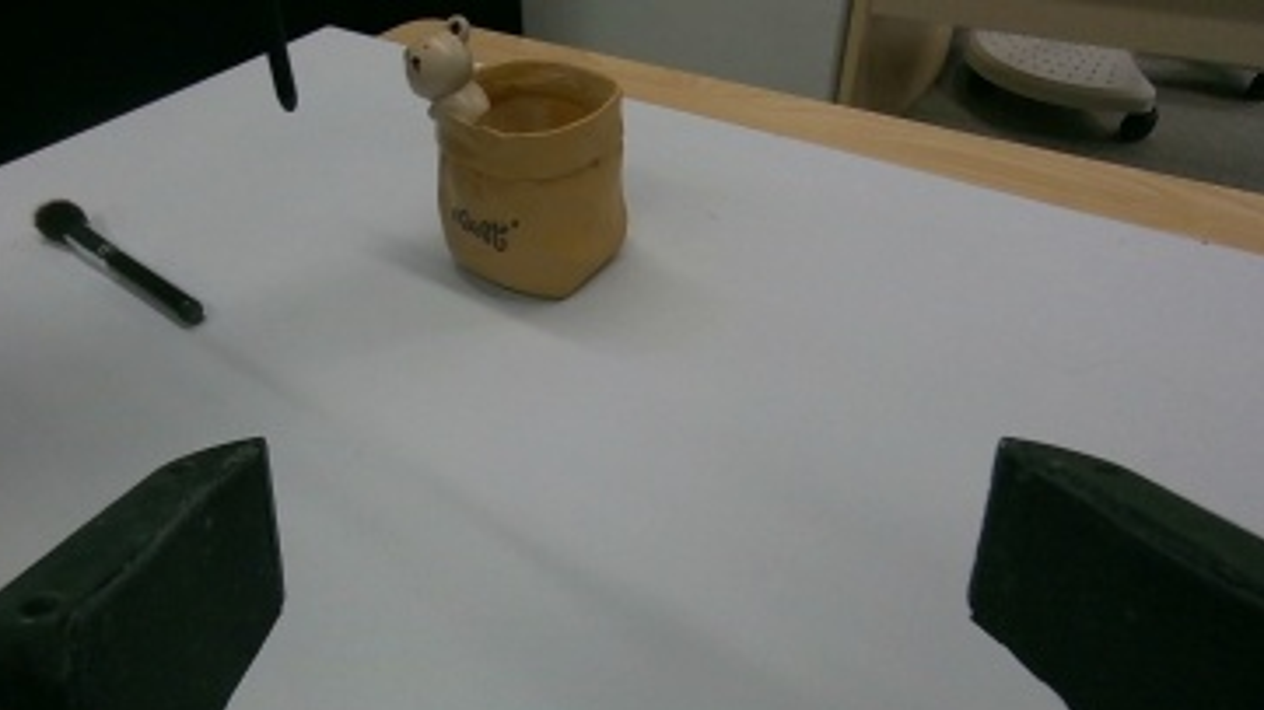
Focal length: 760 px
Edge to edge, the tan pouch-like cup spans 8 cm.
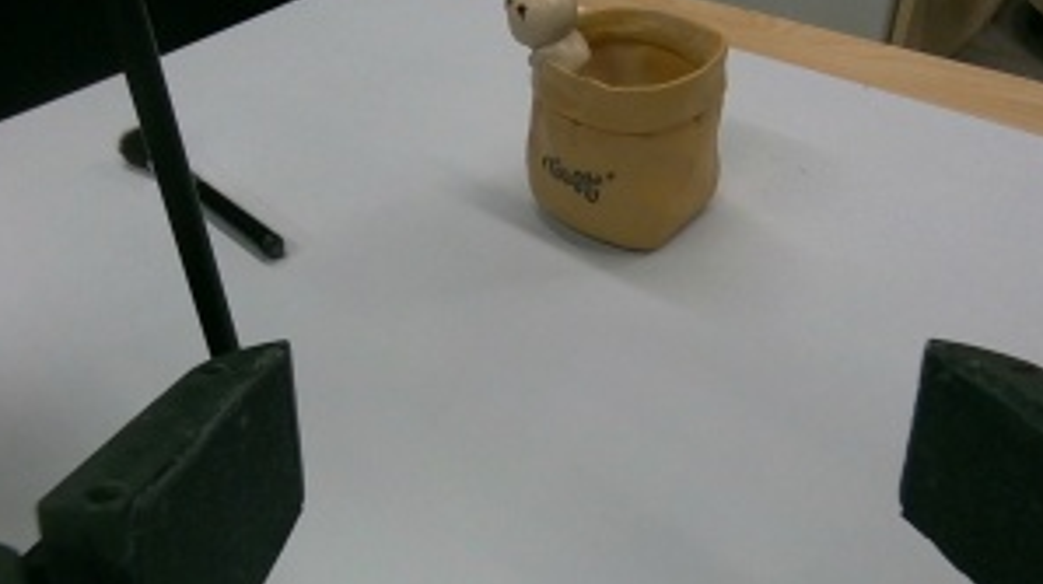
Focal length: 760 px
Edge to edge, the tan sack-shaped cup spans 7 cm.
